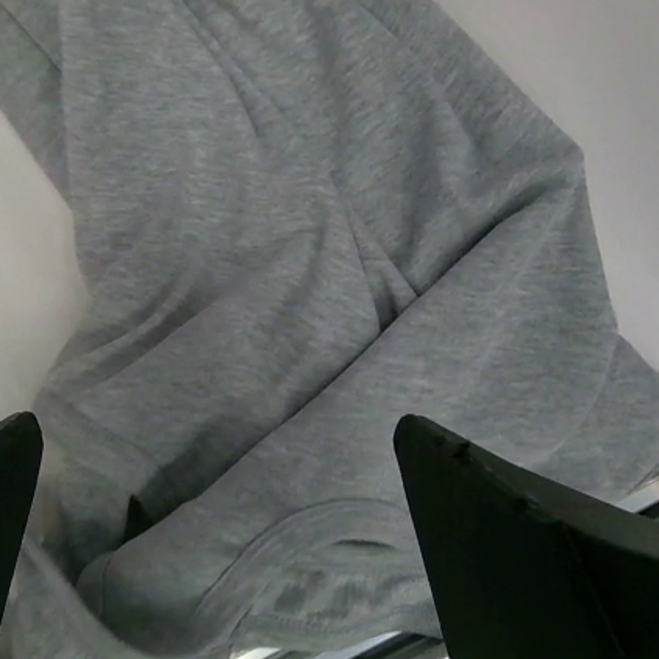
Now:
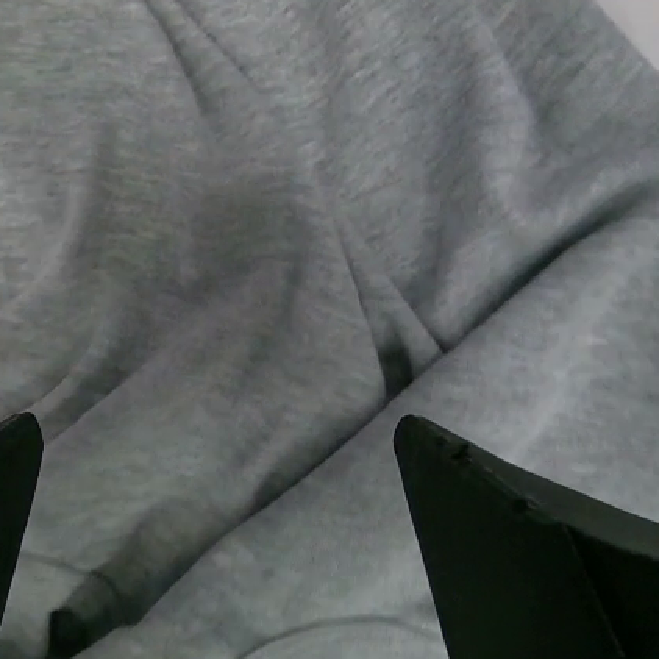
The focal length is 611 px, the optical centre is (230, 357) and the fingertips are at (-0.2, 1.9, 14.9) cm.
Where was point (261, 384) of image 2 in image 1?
[292, 320]
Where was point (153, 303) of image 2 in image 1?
[215, 267]
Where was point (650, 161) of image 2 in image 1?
[546, 167]
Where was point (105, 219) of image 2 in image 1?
[183, 208]
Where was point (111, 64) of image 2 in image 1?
[195, 106]
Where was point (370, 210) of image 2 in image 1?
[366, 202]
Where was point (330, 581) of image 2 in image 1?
[343, 465]
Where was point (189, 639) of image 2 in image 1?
[240, 506]
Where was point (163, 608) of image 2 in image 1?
[219, 485]
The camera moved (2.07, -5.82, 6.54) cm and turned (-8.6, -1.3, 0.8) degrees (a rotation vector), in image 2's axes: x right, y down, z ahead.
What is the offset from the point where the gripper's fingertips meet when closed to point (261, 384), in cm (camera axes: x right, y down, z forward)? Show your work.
Match in image 1: (292, 320)
Lens distortion: small
Corrected for the turn = (292, 320) rotated by (8.6, 1.3, -0.8) degrees = (306, 225)
Parallax in y = 225 - 384 = -159 px
Pixels from centre = 225 - 357 = -132 px
Depth = (focal length × move down - pixels from centre × move ahead) / parallax = (611 × (-5.82) - (-132) × 6.54) / (-159) = (-3556.02 - (-863.28)) / (-159) = -2692.74 / (-159) = 16.9 cm
Right of the camera = (x - centre x) × depth / focal length = (261 - 230) × 16.9 / 611 = 0.9 cm
Down from the camera = (y - centre y) × depth / focal length = (384 - 357) × 16.9 / 611 = 0.7 cm
From the fingertips = (right, down, depth) - fingertips = (0.9, 0.7, 16.9) - (-0.2, 1.9, 14.9) = (1.1, -1.2, 2.0) cm
Would the fingertips close on that exact spot? no
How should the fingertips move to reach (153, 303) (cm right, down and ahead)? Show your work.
Match in image 1: (215, 267)
Lens distortion: small
Corrected for the turn = (215, 267) rotated by (8.6, 1.3, -0.8) degrees = (227, 171)
Parallax in y = 171 - 303 = -132 px
Pixels from centre = 171 - 357 = -186 px
Depth = (focal length × move down - pixels from centre × move ahead) / parallax = (611 × (-5.82) - (-186) × 6.54) / (-132) = (-3556.02 - (-1216.44)) / (-132) = -2339.58 / (-132) = 17.7 cm
Right of the camera = (x - centre x) × depth / focal length = (153 - 230) × 17.7 / 611 = -2.2 cm
Down from the camera = (y - centre y) × depth / focal length = (303 - 357) × 17.7 / 611 = -1.6 cm
From the fingertips = (right, down, depth) - fingertips = (-2.2, -1.6, 17.7) - (-0.2, 1.9, 14.9) = (-2.0, -3.5, 2.8) cm
Would the fingertips close on that exact spot? no
